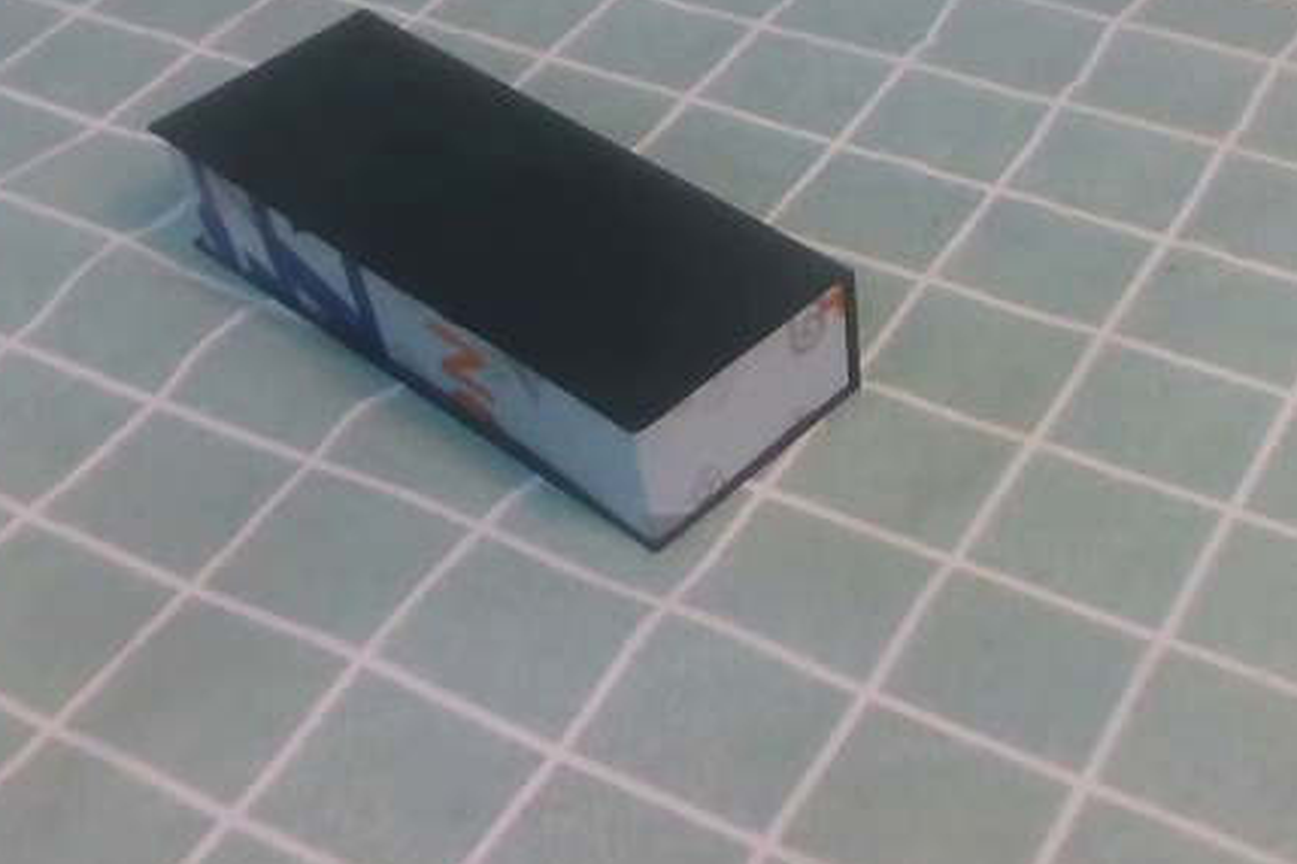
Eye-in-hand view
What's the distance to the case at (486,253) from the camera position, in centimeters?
I'd estimate 41.4 centimeters.
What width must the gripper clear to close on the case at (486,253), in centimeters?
It's about 7.5 centimeters across.
